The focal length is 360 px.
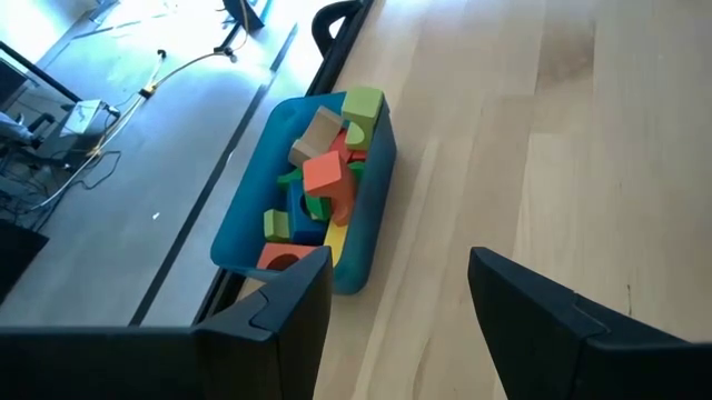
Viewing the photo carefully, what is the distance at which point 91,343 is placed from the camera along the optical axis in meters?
0.04

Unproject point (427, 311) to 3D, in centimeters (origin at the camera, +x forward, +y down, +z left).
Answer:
(27.9, 8.4, -5.3)

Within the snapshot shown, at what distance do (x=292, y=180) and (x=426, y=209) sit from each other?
0.13m

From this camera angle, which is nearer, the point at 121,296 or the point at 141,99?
the point at 121,296

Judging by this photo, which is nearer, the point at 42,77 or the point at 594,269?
the point at 594,269

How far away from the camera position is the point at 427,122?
0.38m

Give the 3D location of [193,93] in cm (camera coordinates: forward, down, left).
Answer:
(246.8, -75.7, 114.7)

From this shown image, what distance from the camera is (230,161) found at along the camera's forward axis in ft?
6.32

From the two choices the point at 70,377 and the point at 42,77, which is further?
the point at 42,77

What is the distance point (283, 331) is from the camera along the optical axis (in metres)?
0.06

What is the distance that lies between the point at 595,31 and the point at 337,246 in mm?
334

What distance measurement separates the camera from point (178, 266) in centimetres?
167.0

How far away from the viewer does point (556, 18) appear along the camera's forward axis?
386 mm

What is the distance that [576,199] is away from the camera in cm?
28.0

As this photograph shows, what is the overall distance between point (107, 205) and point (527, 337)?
260.6 cm

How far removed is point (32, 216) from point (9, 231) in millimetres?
351

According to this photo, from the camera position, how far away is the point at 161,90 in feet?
8.79
